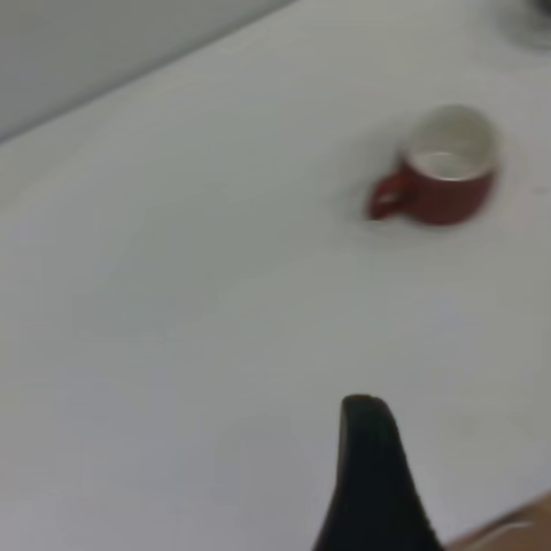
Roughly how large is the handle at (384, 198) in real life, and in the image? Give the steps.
Physical size ≈ 4.7 cm
Opposite edges: (368, 206), (412, 185)
Apparent size = √((412 - 368)² + (206 - 185)²) = 49 px
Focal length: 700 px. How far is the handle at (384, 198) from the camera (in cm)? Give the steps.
Distance = focal length × physical size / apparent size = 700 × 4.7 / 49 = 67.1 cm
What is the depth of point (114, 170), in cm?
76.3
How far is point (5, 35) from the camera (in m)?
0.680
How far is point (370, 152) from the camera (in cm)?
72.0
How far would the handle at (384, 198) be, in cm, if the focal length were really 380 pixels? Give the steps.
Distance = focal length × physical size / apparent size = 380 × 4.7 / 49 = 36.4 cm
